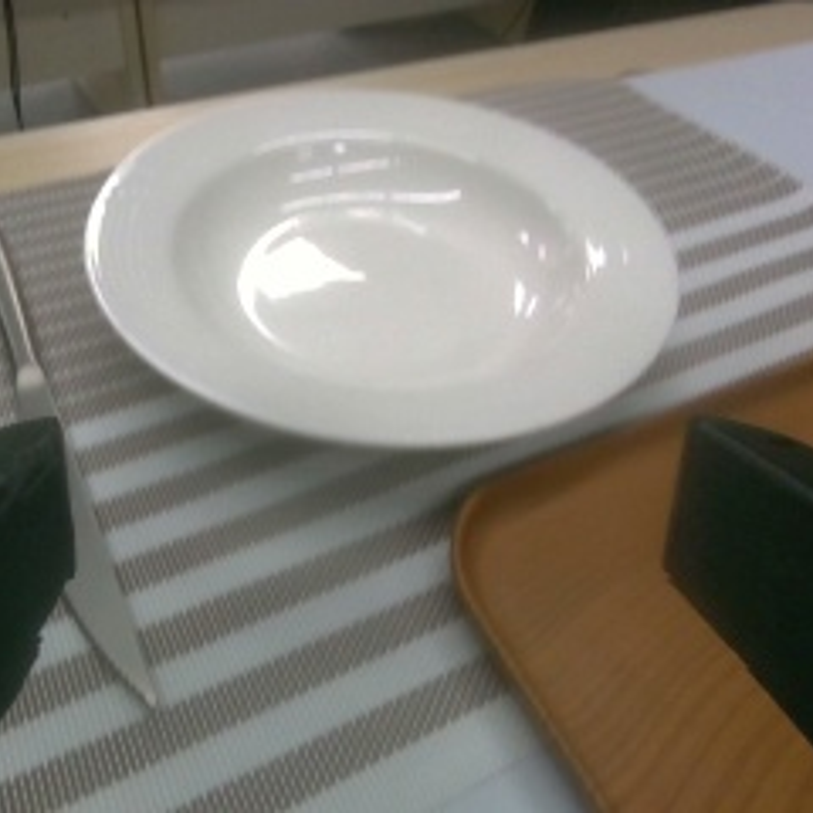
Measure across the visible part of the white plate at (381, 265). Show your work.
Actual span ≈ 20.1 cm
Edge pixels: (89, 269), (672, 269)
Span in pixels = 672 − 89 = 583 px
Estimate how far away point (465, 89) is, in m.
0.462
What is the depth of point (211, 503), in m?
0.225
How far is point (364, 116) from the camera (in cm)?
32.9
